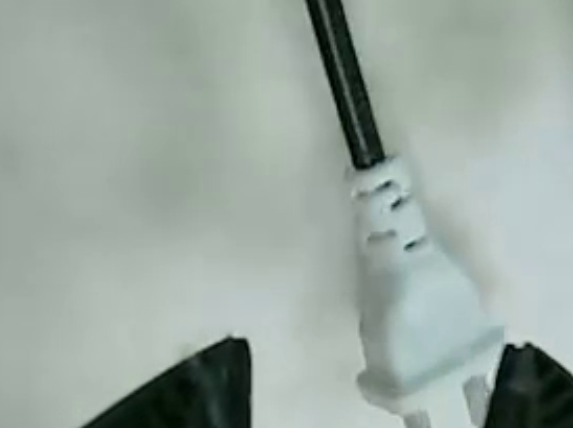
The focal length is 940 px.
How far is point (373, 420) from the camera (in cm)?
16.9
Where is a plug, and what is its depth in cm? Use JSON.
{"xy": [431, 337], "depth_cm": 14.6}
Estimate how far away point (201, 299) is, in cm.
15.7
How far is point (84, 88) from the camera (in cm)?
14.0
